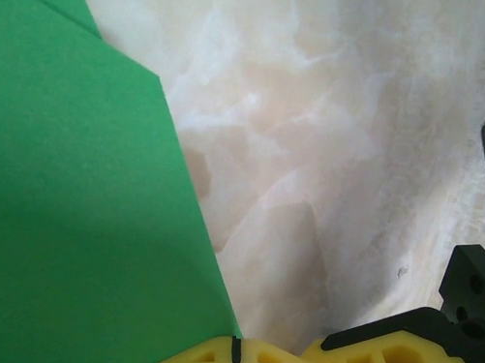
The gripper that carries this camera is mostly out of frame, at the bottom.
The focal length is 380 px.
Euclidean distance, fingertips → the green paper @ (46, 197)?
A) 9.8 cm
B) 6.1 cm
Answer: B
